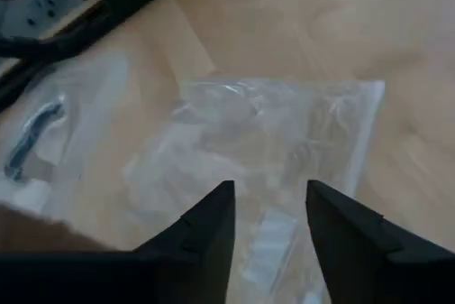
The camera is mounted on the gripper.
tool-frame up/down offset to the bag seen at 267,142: Down by 0.022 metres.
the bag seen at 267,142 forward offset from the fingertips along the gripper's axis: 0.112 metres.
